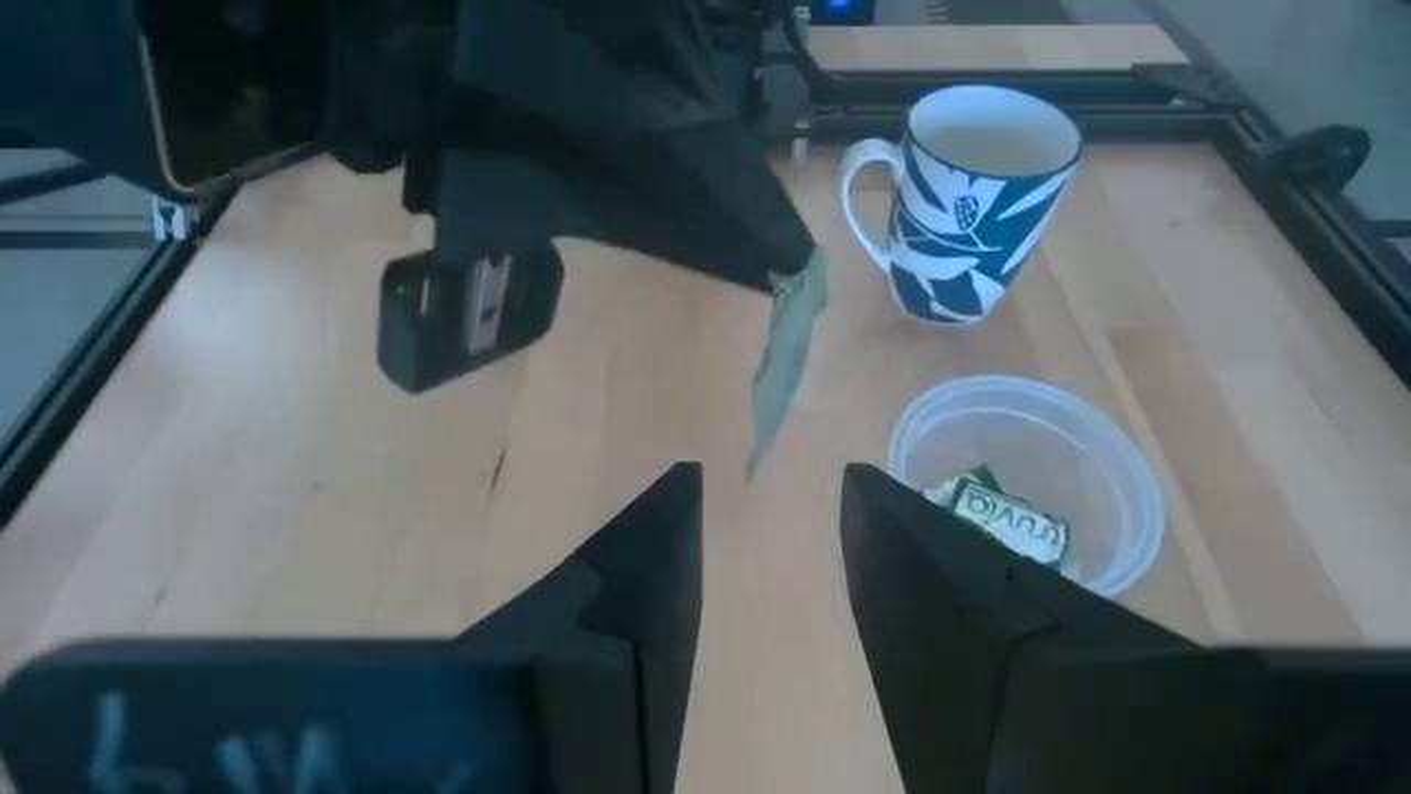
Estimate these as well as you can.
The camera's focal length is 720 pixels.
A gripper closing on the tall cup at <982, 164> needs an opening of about 99 mm.
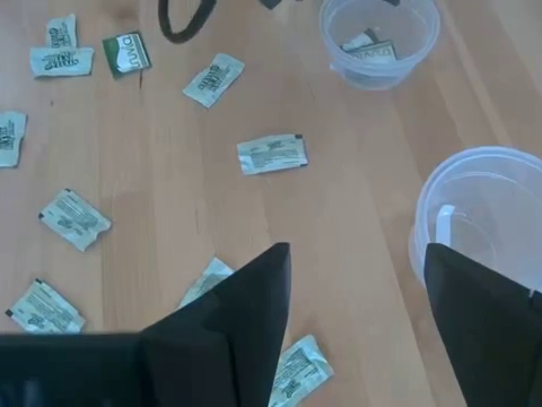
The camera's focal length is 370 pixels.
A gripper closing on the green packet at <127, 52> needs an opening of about 40 mm.
